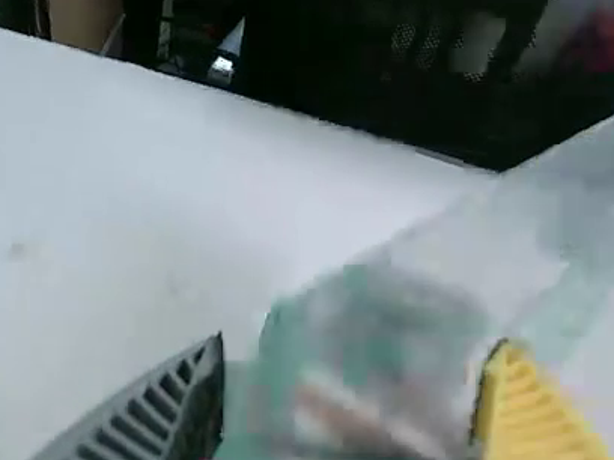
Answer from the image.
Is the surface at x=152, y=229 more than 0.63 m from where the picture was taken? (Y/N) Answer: N
